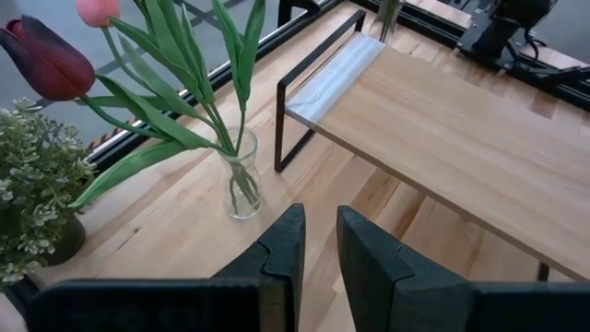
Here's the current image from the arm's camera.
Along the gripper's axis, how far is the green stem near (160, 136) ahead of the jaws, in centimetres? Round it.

Roughly 14 cm

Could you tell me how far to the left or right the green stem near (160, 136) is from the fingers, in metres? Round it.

Left 0.12 m

